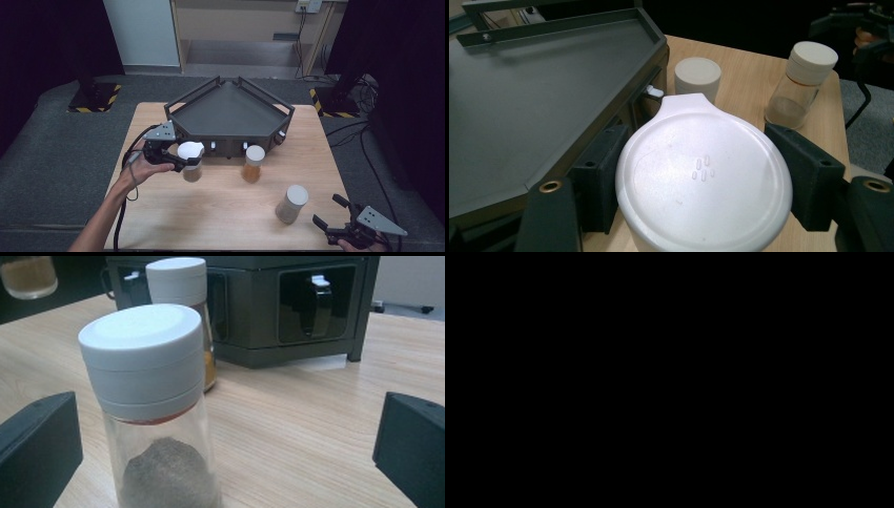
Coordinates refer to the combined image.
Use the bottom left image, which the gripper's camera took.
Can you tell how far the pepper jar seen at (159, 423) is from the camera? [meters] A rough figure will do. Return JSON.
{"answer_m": 0.15}
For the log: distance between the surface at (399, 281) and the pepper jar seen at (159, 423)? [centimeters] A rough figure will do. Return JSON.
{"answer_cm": 163}
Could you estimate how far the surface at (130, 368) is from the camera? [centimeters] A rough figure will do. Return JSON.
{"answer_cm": 13}
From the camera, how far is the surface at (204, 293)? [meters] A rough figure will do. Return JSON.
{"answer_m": 0.30}
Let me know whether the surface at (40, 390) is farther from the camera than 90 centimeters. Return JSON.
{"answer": false}
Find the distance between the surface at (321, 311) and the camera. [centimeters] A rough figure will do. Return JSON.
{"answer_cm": 34}
